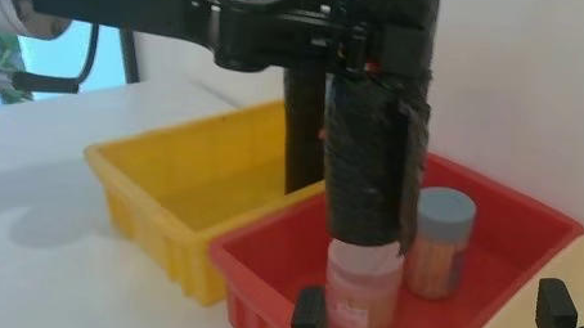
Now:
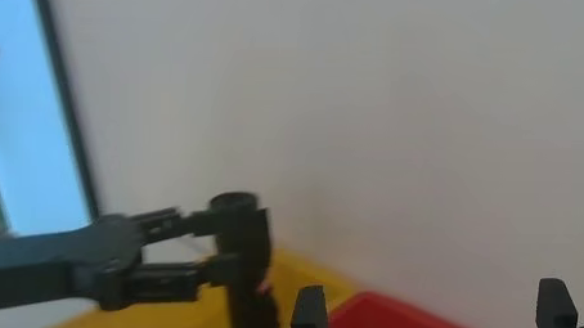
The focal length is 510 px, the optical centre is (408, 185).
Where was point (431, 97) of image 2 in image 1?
out of view
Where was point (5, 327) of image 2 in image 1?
[62, 148]
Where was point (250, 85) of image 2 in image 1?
out of view
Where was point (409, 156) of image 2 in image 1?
[493, 13]
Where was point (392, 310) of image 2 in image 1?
[449, 169]
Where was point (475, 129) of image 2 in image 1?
out of view
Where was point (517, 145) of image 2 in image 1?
out of view
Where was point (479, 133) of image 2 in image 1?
out of view
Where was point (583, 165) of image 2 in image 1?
out of view
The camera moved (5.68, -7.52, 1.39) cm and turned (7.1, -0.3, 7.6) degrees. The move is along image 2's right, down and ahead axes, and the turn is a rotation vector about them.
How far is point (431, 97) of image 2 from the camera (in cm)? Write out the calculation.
In image 1: out of view, so can't triangulate
Depth by eye ~ 40.1 cm
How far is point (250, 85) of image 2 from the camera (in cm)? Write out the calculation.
In image 1: out of view, so can't triangulate
Depth by eye ~ 53.1 cm
